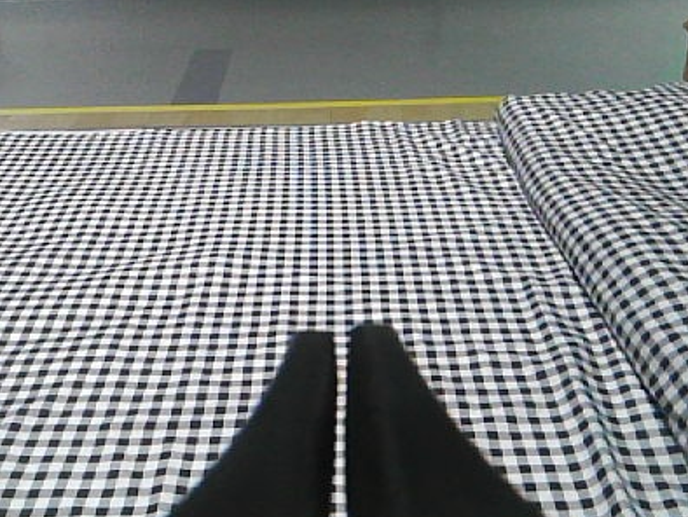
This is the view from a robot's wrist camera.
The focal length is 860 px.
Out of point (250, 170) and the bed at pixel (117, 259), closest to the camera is the bed at pixel (117, 259).
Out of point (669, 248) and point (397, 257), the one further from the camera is point (397, 257).
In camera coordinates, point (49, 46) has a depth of 380.6 cm.
